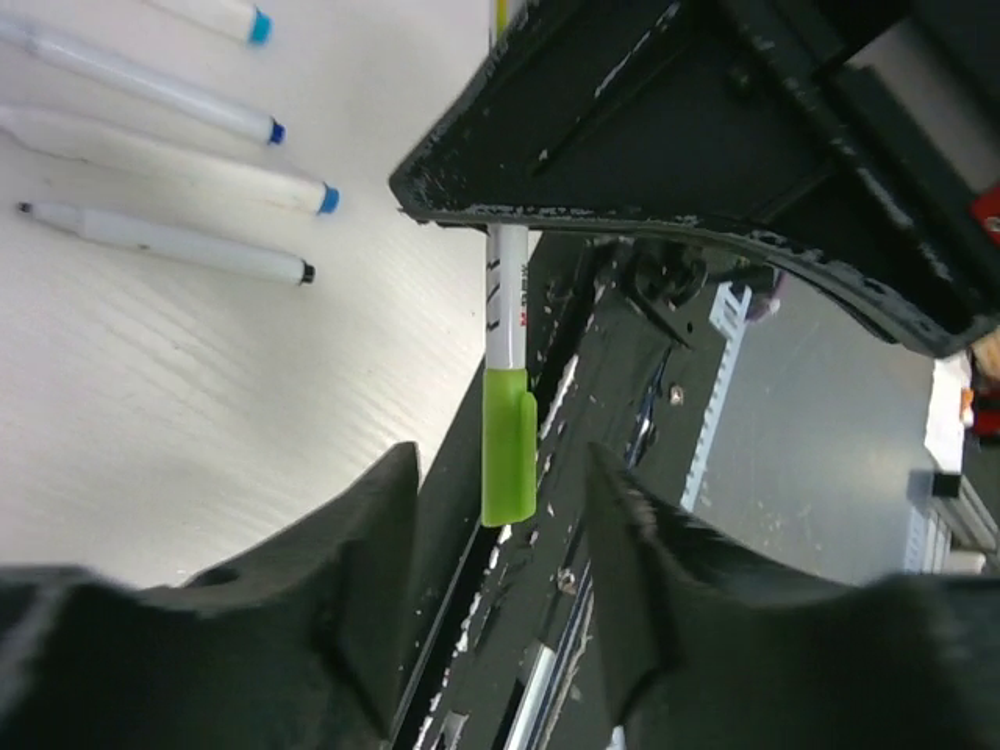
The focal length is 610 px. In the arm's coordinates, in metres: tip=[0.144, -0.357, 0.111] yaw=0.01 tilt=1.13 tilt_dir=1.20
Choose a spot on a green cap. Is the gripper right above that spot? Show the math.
Green cap: pixel (508, 405)
Going straight down, the gripper lands at: (499, 452)
Offset right in the image ≈ -0.001 m
Offset up in the image ≈ 0.011 m
Image right, in the arm's axes = (cos(yaw), sin(yaw)) = (cos(0.01), sin(0.01)) = (1.000, 0.010)
Image up, in the arm's axes = (-sin(yaw), cos(yaw)) = (-0.010, 1.000)
Move = offset right × image right + offset up × image up = -0.001 × (1.000, 0.010) + 0.011 × (-0.010, 1.000) = (-0.001, 0.011) m
New position = tip + move = (0.144, -0.357) + (-0.001, 0.011) = (0.143, -0.346) m
Length of the move = √((-0.001)² + 0.011²) = 0.011 m
Lined up (within 0.02 m)? 0.011 < 0.02, so yes
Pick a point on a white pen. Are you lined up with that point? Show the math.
White pen: pixel (105, 227)
Going straight down, the gripper lands at: (499, 452)
Offset right in the image ≈ -0.077 m
Offset up in the image ≈ 0.067 m
Image right, in the arm's axes = (cos(yaw), sin(yaw)) = (cos(0.01), sin(0.01)) = (1.000, 0.010)
Image up, in the arm's axes = (-sin(yaw), cos(yaw)) = (-0.010, 1.000)
Move = offset right × image right + offset up × image up = -0.077 × (1.000, 0.010) + 0.067 × (-0.010, 1.000) = (-0.078, 0.066) m
New position = tip + move = (0.144, -0.357) + (-0.078, 0.066) = (0.066, -0.291) m
Length of the move = √((-0.078)² + 0.066²) = 0.102 m
Lined up (within 0.02 m)? 0.102 ≥ 0.02, so no
